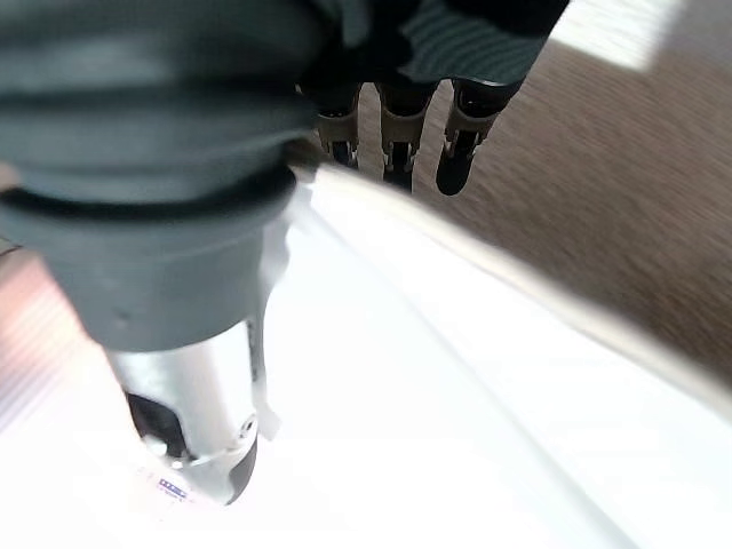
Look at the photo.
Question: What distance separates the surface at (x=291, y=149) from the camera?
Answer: 8.4 centimeters.

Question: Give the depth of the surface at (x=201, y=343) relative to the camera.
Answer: 7.5 centimeters.

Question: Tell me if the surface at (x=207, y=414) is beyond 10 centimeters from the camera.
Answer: No.

